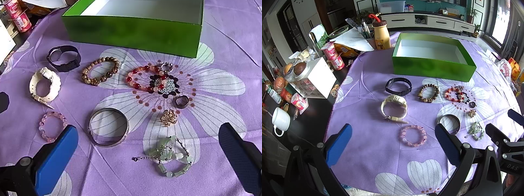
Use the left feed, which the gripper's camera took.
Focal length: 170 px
To grasp the gold flower brooch at pixel <169, 117>, the gripper must open about 24 millimeters.
Looking at the gold flower brooch at pixel <169, 117> and the open green cardboard box at pixel <135, 34>, the camera sits closer to the gold flower brooch.
